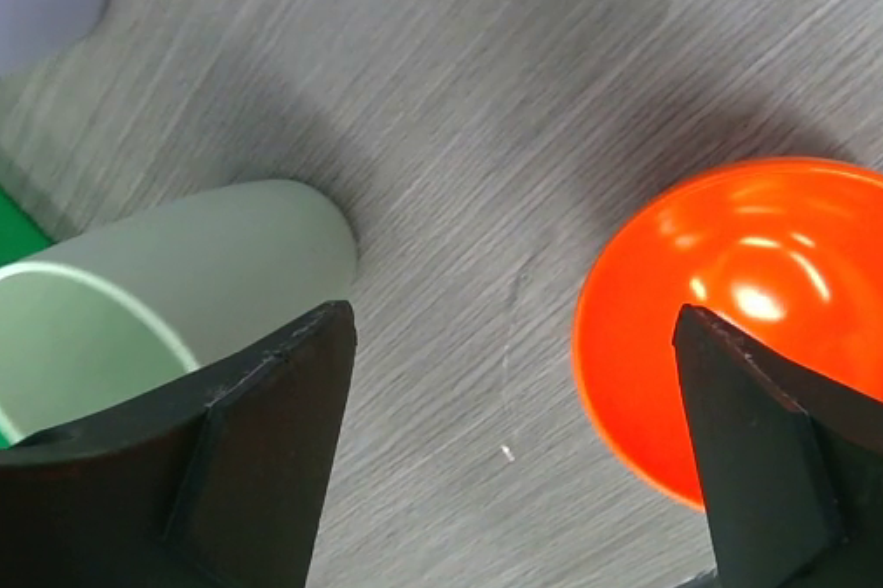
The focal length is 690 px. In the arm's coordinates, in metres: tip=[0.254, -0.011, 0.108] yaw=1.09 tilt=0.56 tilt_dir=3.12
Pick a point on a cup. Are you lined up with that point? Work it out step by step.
Cup: pixel (81, 327)
Where the gripper would land: (591, 192)
Gap right in the picture ≈ -0.141 m
Gap up in the picture ≈ -0.030 m
Picture right, in the arm's axes = (cos(yaw), sin(yaw)) = (cos(1.09), sin(1.09)) = (0.462, 0.887)
Picture up, in the arm's axes = (-sin(yaw), cos(yaw)) = (-0.887, 0.462)
Move = gap right × picture right + gap up × picture up = -0.141 × (0.462, 0.887) + (-0.030) × (-0.887, 0.462) = (-0.039, -0.139) m
New position = tip + move = (0.254, -0.011) + (-0.039, -0.139) = (0.215, -0.150) m
Distance to move = √((-0.039)² + (-0.139)²) = 0.144 m
Lined up (within 0.02 m)? 0.144 ≥ 0.02, so no
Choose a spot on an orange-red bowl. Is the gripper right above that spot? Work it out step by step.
Orange-red bowl: pixel (833, 262)
Where the gripper would land: (591, 192)
Gap right in the picture ≈ 0.079 m
Gap up in the picture ≈ -0.012 m
Picture right, in the arm's axes = (cos(yaw), sin(yaw)) = (cos(1.09), sin(1.09)) = (0.462, 0.887)
Picture up, in the arm's axes = (-sin(yaw), cos(yaw)) = (-0.887, 0.462)
Move = gap right × picture right + gap up × picture up = 0.079 × (0.462, 0.887) + (-0.012) × (-0.887, 0.462) = (0.047, 0.065) m
New position = tip + move = (0.254, -0.011) + (0.047, 0.065) = (0.301, 0.054) m
Distance to move = √(0.047² + 0.065²) = 0.080 m
Lined up (within 0.02 m)? 0.080 ≥ 0.02, so no
